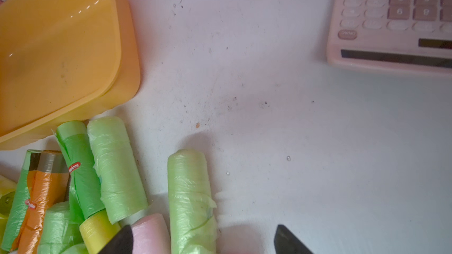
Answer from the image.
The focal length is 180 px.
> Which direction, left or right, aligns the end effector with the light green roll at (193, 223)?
Left
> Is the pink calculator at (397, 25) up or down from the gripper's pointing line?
Up
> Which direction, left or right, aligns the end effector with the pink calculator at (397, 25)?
Right
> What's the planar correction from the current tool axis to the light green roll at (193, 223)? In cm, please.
Left 1.2 centimeters, down 8.8 centimeters
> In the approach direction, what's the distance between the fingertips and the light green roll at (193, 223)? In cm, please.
7.6 centimeters
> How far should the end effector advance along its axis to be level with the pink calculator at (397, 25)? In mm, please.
156 millimeters
